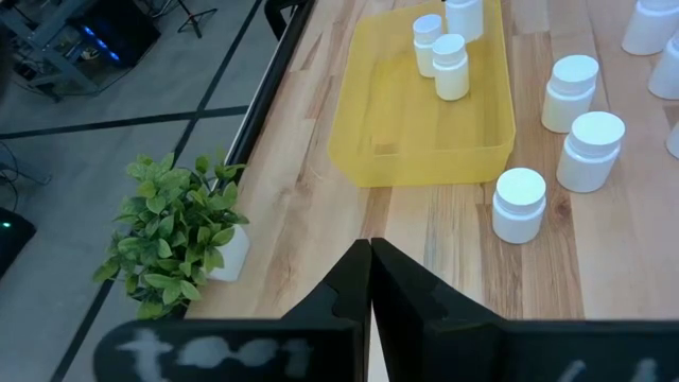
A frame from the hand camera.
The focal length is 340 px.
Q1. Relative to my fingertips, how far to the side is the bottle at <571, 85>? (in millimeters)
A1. right 199

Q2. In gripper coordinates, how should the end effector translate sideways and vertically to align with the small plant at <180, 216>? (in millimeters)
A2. left 162, then down 74

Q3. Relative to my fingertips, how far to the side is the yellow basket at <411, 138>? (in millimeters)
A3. right 74

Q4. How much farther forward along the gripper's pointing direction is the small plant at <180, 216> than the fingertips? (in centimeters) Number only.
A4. 19.8

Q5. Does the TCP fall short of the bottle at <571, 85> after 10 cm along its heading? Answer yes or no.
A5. yes

